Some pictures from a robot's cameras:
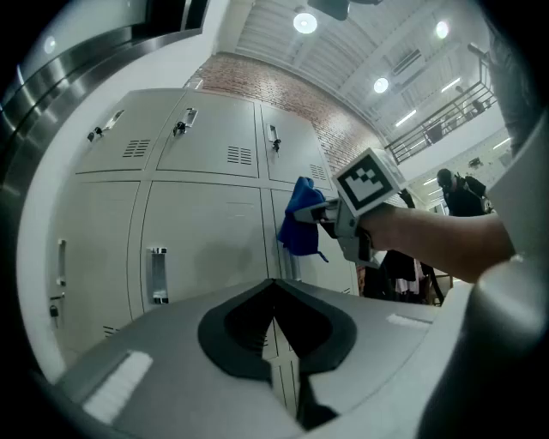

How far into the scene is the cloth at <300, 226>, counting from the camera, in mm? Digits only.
261
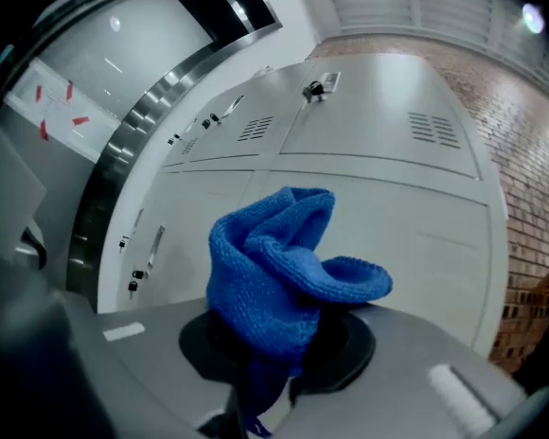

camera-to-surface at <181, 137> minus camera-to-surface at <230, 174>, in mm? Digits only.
306
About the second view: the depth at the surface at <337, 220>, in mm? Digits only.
130
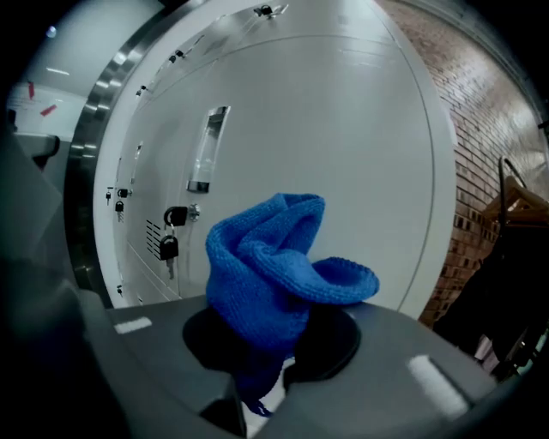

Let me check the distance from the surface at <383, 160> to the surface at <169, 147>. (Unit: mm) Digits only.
274
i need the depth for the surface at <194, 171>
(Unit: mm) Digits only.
136
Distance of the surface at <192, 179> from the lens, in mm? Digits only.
138
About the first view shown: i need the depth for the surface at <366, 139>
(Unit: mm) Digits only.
3317
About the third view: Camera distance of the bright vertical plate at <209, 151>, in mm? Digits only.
128
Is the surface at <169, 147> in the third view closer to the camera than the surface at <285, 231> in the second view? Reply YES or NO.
NO.
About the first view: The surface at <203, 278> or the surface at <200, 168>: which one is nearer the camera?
surface at <203, 278>
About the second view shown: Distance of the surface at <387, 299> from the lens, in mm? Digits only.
88
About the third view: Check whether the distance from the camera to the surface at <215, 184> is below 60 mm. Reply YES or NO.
NO.
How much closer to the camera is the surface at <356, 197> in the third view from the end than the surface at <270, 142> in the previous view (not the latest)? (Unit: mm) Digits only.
68
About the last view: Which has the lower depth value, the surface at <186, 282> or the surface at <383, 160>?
surface at <383, 160>
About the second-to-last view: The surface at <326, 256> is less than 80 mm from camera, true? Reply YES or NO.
NO.
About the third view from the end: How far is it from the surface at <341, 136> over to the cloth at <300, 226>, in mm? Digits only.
3378
